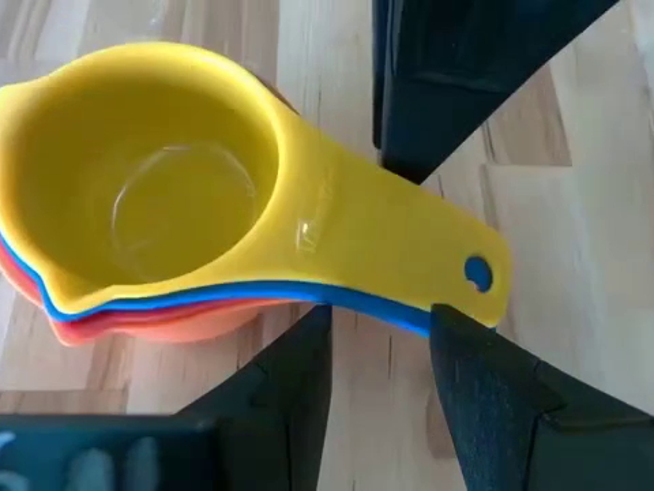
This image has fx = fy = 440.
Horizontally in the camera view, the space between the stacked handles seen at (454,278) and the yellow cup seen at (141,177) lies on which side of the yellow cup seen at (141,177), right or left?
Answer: right
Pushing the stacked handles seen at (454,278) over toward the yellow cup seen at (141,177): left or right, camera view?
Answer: left
